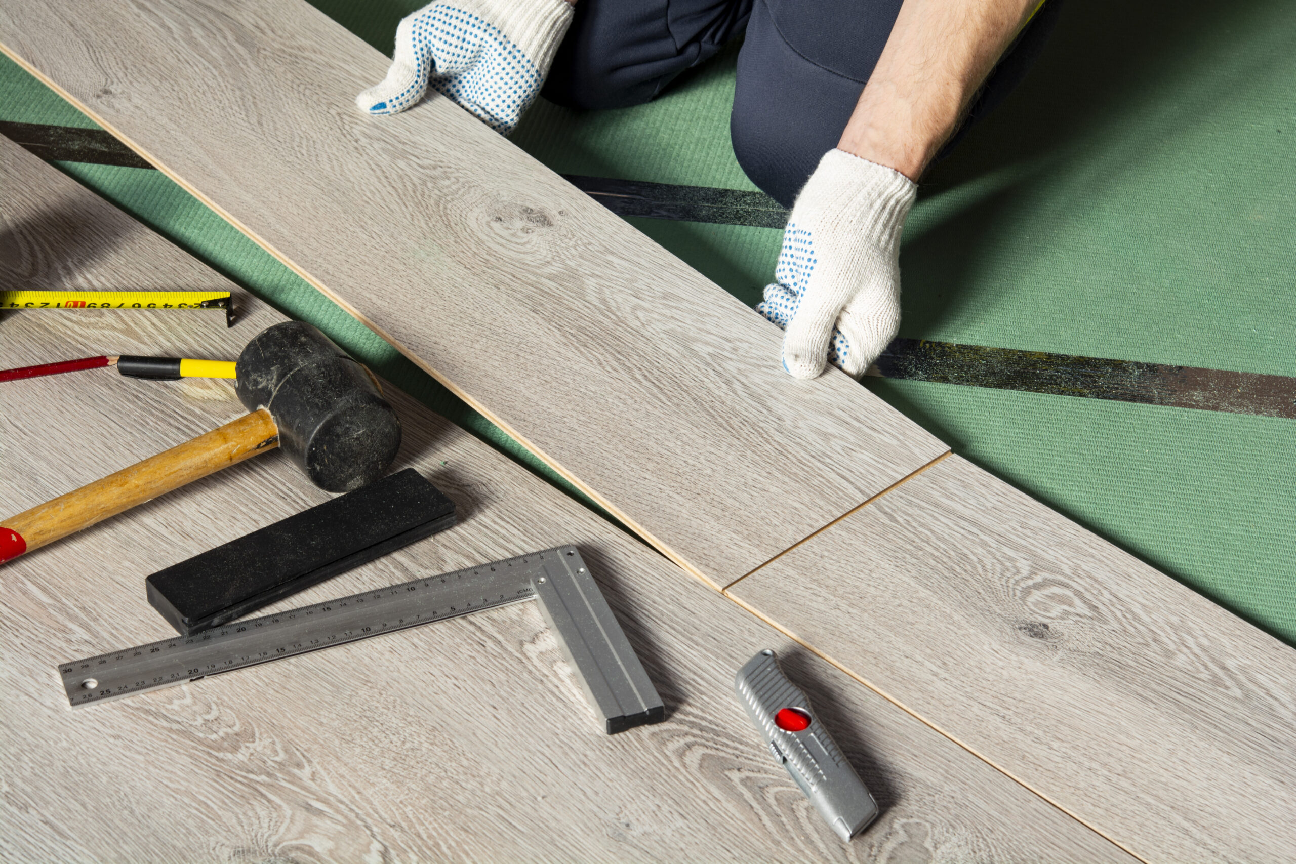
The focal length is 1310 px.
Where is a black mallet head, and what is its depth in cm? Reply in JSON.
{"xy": [319, 406], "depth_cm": 76.1}
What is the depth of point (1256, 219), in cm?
112.7
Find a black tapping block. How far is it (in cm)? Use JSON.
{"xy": [299, 550], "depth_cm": 74.9}
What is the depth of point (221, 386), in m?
0.85
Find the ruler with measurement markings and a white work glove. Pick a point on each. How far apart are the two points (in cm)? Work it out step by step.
Ruler with measurement markings: pixel (396, 614), depth ≈ 74.1 cm
White work glove: pixel (841, 267), depth ≈ 86.3 cm
Difference in the image plane ≈ 34.2 cm
Depth difference = 86.3 − 74.1 = 12.2 cm
Distance = √(difference in the image plane² + depth difference²) = √(34.2² + 12.2²) = 36.3 cm
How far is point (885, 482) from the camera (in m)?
0.83
